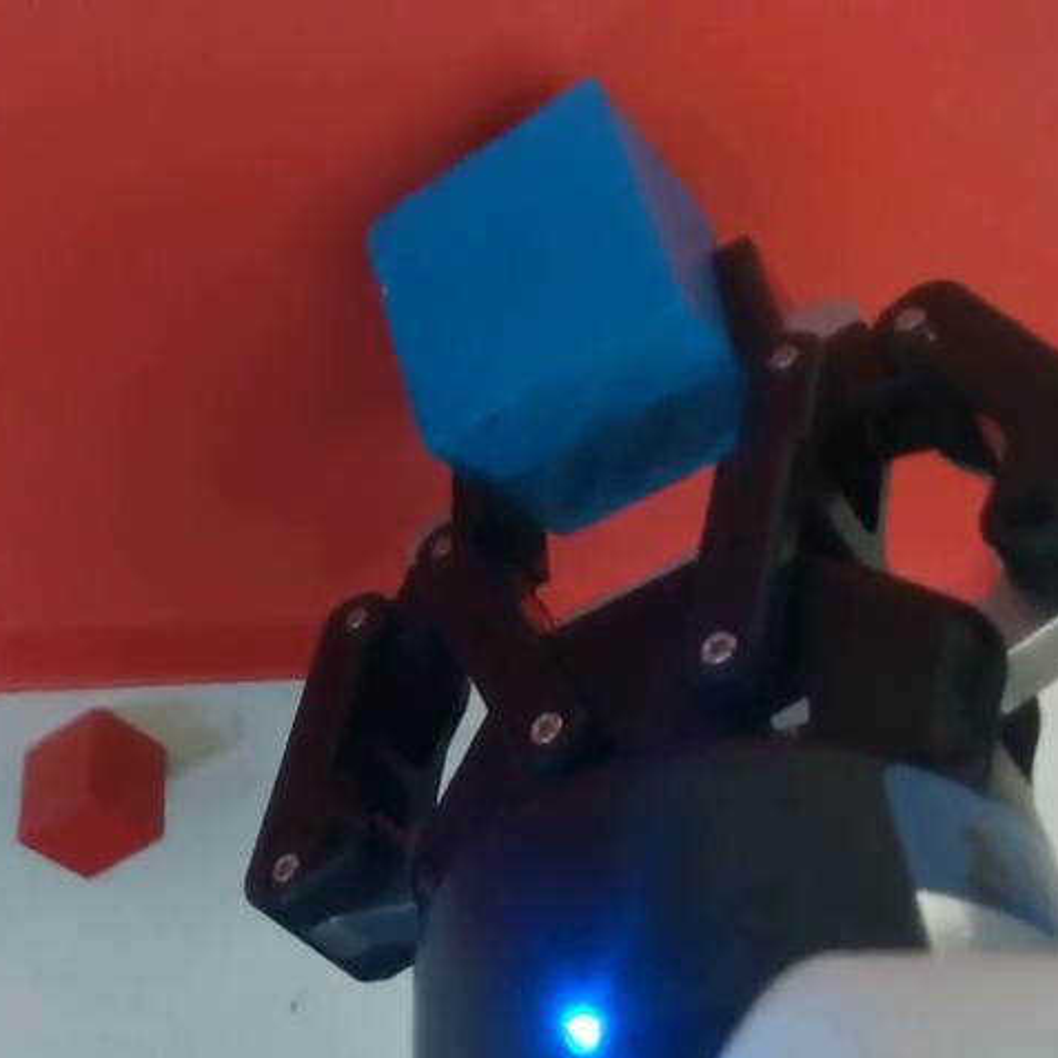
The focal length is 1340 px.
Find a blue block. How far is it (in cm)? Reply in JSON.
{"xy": [588, 309], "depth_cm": 20.0}
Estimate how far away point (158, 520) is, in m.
0.320
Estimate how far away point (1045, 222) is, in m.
0.292
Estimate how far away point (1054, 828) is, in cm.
49.3
